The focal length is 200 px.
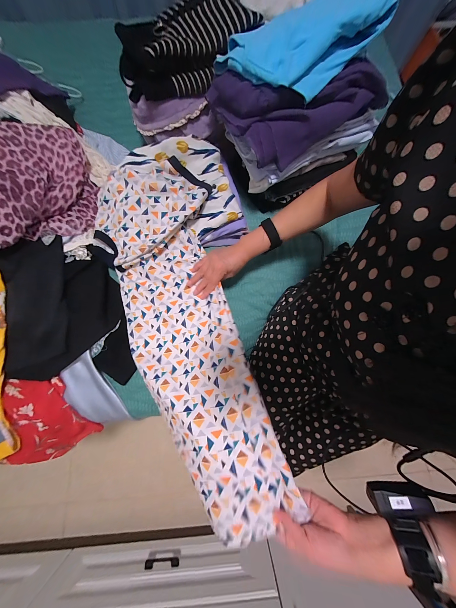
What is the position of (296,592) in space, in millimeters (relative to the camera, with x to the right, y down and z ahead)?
(194, 814, 556)

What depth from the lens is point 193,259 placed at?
19.68 inches

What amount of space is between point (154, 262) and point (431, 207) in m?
0.475

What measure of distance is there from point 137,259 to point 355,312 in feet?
1.480

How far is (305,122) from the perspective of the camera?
38.2 centimetres

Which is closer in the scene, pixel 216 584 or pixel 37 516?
pixel 216 584

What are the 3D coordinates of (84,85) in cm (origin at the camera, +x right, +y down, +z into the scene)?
(-49.8, -75.8, 68.5)

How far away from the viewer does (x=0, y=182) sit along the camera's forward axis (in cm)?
40.7

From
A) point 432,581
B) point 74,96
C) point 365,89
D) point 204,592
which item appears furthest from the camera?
point 74,96

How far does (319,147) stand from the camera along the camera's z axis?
446 mm

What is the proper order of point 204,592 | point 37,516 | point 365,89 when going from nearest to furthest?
point 365,89, point 204,592, point 37,516

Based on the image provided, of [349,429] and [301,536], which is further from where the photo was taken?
[349,429]

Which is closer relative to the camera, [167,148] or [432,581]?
[432,581]

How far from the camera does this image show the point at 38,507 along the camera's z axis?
87.1 cm

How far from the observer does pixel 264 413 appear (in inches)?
13.11

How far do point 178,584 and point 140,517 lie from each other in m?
0.337

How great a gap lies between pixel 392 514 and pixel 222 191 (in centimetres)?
64.8

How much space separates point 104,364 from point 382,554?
560 millimetres

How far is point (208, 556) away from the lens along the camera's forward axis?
2.259 feet

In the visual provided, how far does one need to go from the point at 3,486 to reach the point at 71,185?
4.376 ft

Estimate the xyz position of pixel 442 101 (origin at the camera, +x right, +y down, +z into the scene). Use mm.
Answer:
(174, -164, 160)

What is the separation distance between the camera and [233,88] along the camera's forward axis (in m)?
0.377

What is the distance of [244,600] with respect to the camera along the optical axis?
1.836 feet
